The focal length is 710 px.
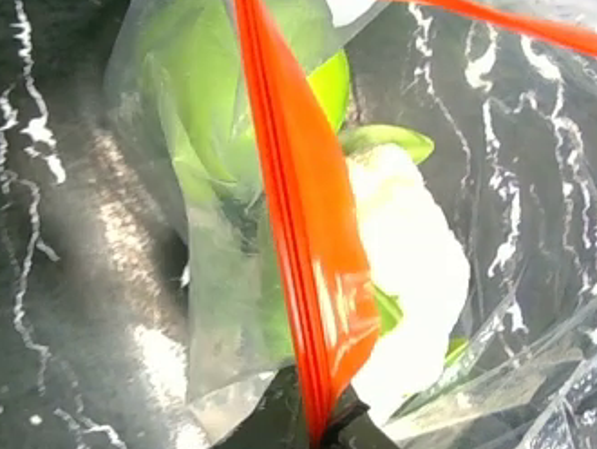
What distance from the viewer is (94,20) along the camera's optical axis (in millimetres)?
295

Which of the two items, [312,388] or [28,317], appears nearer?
[312,388]

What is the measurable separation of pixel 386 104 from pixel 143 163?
0.132 meters

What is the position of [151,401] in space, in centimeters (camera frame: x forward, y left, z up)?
(31.6, 6.7, -8.0)

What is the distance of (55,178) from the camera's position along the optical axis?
0.961 feet

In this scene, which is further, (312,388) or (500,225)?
(500,225)

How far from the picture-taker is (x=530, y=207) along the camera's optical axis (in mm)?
419

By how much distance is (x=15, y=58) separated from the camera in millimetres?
284

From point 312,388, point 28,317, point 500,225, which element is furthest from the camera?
point 500,225

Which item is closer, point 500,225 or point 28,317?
point 28,317

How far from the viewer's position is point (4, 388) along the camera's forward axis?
291 millimetres

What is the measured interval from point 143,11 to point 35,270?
115 mm

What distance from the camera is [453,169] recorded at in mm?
393

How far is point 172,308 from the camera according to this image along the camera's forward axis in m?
0.317

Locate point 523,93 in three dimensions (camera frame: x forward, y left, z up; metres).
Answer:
(0.399, -0.127, 0.073)

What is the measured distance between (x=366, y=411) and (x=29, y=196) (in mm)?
219

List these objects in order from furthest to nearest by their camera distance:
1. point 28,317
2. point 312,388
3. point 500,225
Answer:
point 500,225 → point 28,317 → point 312,388

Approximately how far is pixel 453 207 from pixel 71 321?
0.709 feet

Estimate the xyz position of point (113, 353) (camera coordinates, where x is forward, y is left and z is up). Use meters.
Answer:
(0.308, 0.081, -0.057)

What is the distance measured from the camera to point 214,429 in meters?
0.324

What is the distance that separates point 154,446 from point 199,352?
48 mm

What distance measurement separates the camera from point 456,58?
37.4 centimetres

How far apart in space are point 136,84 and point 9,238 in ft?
0.265
